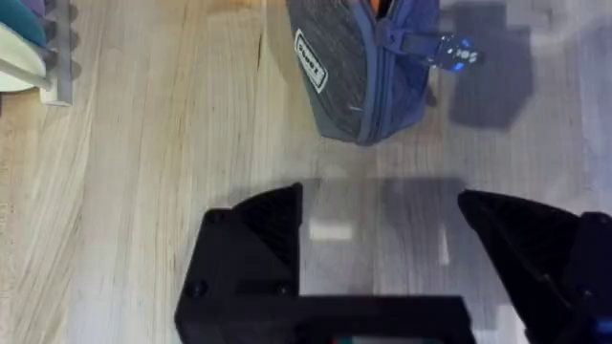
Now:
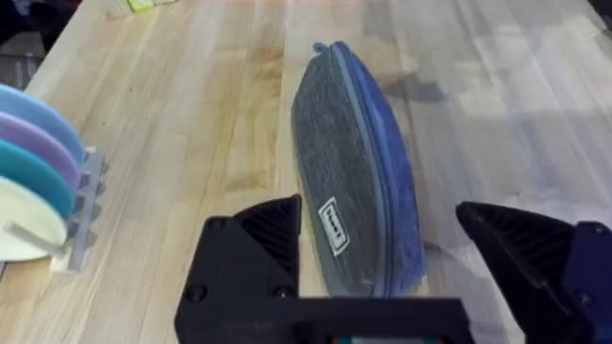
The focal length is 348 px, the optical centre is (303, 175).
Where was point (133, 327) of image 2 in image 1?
[131, 154]
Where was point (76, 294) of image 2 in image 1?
[74, 125]
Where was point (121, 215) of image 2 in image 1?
[102, 45]
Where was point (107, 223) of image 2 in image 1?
[89, 53]
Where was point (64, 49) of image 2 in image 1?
out of view
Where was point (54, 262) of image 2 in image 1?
[43, 93]
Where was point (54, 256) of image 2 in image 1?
[41, 87]
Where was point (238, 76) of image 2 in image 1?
out of view
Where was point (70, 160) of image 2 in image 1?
out of view
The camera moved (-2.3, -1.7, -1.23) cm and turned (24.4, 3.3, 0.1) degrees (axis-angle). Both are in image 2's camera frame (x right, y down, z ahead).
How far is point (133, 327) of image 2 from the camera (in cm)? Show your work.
Same point in image 1: (131, 154)
Lens distortion: small
Without the rotation = (131, 154) rotated by (-24.4, -3.3, -0.1) degrees = (92, 310)
Parallax in x = 92 - 133 = -41 px
Pixels from centre = 92 - 303 = -211 px
Depth = (focal length * move right - pixels from centre * move ahead) / parallax = (348 * (-2.3) - (-211) * (-1.23)) / (-41) = (-800.4 - 259.53) / (-41) = -1059.93 / (-41) = 25.9 cm
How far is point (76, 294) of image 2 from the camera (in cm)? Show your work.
Same point in image 1: (74, 125)
Lens distortion: small
Without the rotation = (74, 125) rotated by (-24.4, -3.3, -0.1) degrees = (36, 278)
Parallax in x = 36 - 76 = -40 px
Pixels from centre = 36 - 303 = -267 px
Depth = (focal length * move right - pixels from centre * move ahead) / parallax = (348 * (-2.3) - (-267) * (-1.23)) / (-40) = (-800.4 - 328.41) / (-40) = -1128.81 / (-40) = 28.2 cm
